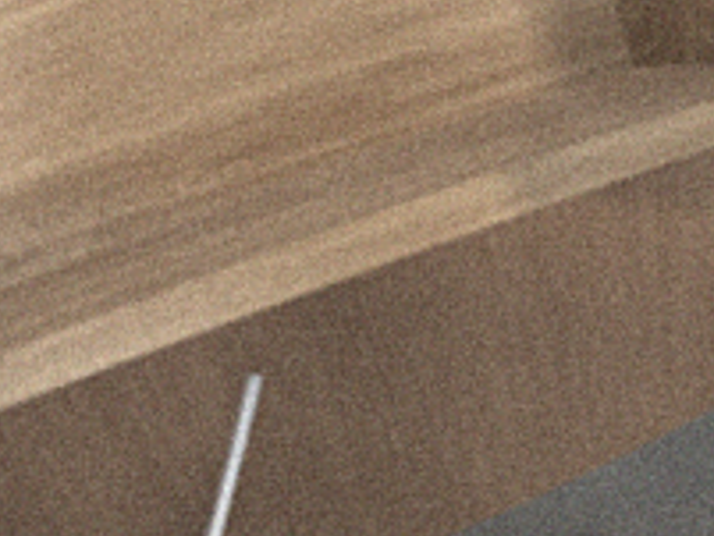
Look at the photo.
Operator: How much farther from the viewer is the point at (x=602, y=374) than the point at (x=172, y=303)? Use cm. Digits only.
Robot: 10.6
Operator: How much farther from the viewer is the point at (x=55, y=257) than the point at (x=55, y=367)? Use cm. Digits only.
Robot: 5.9
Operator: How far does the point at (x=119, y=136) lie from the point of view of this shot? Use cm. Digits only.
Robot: 16.0
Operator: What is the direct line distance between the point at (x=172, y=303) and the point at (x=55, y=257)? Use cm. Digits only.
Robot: 6.8
